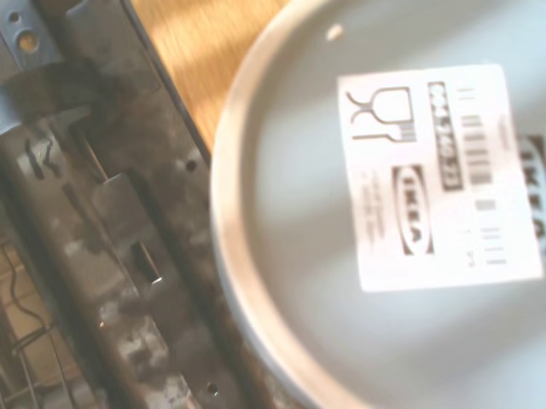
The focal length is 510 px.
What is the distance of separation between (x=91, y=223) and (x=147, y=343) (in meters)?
0.065

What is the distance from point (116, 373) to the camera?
0.251m

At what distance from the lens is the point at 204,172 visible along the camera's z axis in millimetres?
254

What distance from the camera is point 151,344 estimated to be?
0.252m

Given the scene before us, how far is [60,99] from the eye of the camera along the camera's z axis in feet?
0.747

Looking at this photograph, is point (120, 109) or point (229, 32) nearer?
point (229, 32)

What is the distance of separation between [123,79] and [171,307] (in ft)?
0.371

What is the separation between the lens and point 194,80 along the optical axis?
16.7 cm

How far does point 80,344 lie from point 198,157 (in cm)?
10.6

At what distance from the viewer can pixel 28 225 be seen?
0.253 metres

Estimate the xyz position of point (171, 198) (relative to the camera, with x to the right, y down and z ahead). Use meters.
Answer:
(-0.054, -0.005, 0.252)

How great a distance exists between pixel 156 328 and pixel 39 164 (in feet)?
0.323

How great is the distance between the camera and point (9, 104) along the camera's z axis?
0.741ft

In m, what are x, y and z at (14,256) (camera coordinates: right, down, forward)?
(-0.127, 0.023, 0.247)

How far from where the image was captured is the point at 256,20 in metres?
0.169

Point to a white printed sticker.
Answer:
(439, 174)

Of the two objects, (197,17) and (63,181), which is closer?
(197,17)
